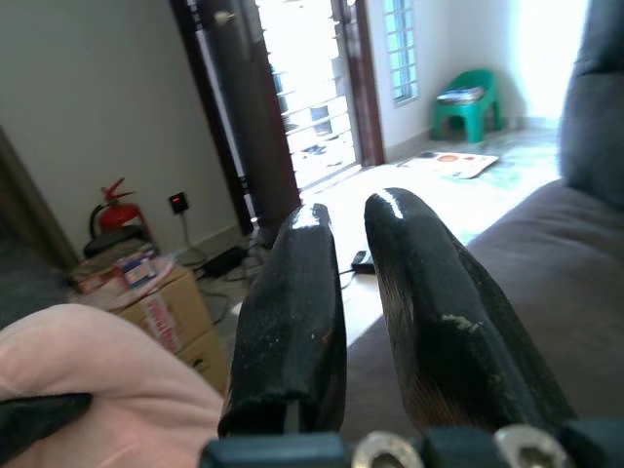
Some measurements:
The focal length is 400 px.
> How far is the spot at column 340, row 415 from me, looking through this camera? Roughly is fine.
0.07 m
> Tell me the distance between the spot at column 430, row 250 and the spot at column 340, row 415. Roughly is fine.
0.03 m
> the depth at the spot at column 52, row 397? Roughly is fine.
0.20 m
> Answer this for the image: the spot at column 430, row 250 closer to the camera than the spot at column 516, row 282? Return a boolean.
True
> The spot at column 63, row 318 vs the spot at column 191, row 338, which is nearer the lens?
The spot at column 63, row 318
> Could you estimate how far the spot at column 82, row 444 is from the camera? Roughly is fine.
0.21 m
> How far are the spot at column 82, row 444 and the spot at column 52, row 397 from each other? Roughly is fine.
0.03 m
